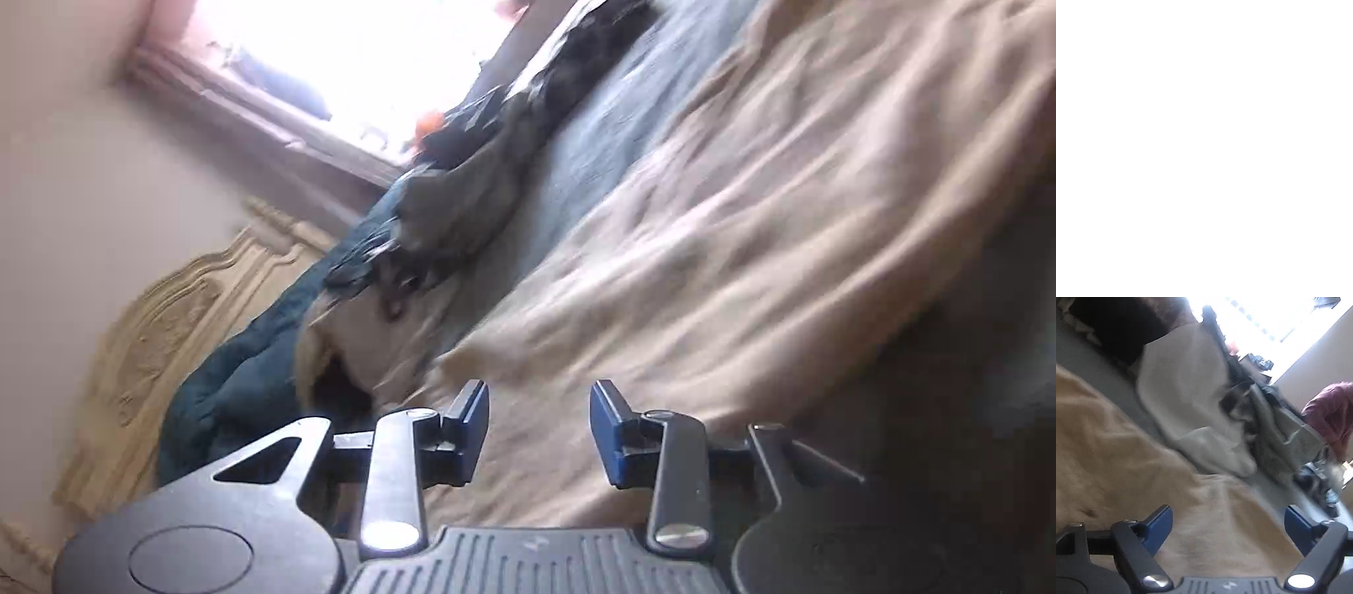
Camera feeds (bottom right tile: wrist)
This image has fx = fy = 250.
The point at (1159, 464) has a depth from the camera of 0.18 m.
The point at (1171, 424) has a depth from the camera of 0.32 m.
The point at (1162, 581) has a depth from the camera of 0.06 m.
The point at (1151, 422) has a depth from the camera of 0.30 m.
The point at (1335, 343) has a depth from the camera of 1.94 m.
